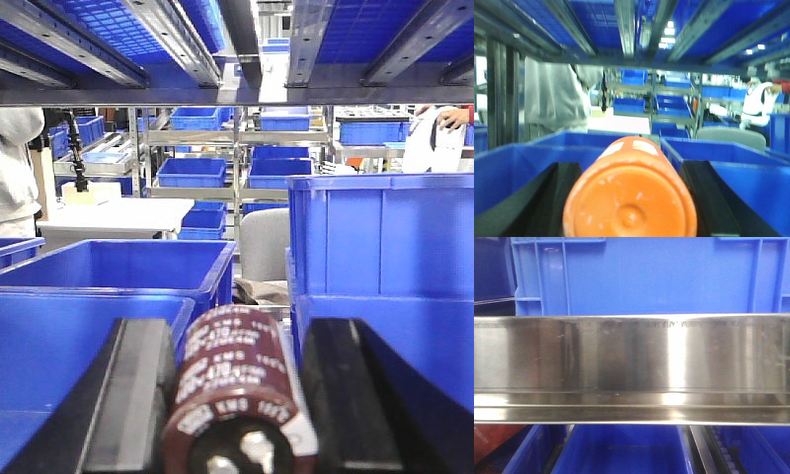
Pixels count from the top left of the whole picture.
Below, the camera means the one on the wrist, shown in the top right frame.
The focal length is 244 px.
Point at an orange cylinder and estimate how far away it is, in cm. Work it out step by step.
Position in the image: (629, 202)
Endpoints: (572, 186), (686, 186)
Size in the image = 686 - 572 = 114 px
Actual size ≈ 4.3 cm
Distance = focal length · actual size / size in the image = 244 · 4.3 / 114 = 9.2 cm
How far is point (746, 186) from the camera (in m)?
0.602
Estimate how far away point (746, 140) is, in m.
1.522
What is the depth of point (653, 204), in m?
0.088
